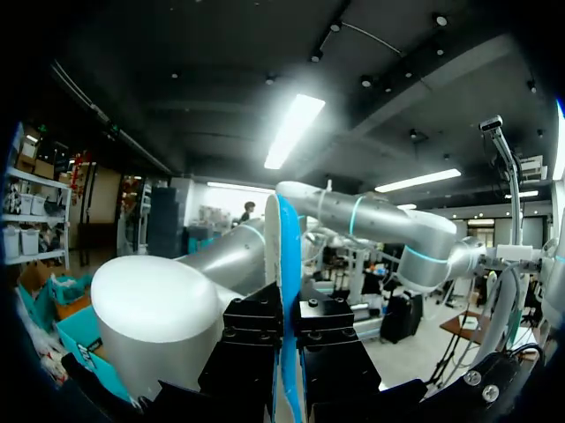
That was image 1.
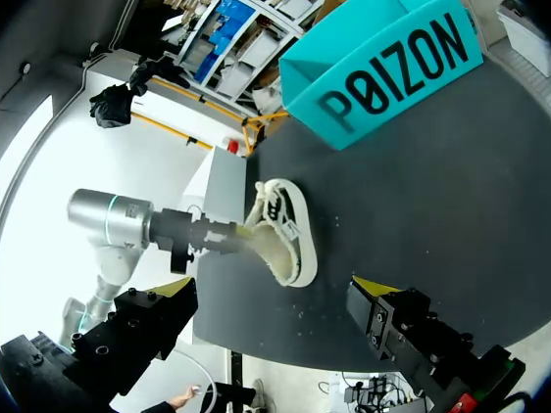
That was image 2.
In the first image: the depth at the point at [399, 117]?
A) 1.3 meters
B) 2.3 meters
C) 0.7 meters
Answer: B) 2.3 meters
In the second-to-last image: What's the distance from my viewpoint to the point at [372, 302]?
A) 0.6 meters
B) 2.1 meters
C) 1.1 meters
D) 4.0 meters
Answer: B) 2.1 meters
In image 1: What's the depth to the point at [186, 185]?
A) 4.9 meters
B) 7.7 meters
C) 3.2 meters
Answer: A) 4.9 meters
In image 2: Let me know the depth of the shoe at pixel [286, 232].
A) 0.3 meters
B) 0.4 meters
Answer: B) 0.4 meters
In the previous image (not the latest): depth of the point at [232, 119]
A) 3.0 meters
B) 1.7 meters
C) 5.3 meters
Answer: A) 3.0 meters
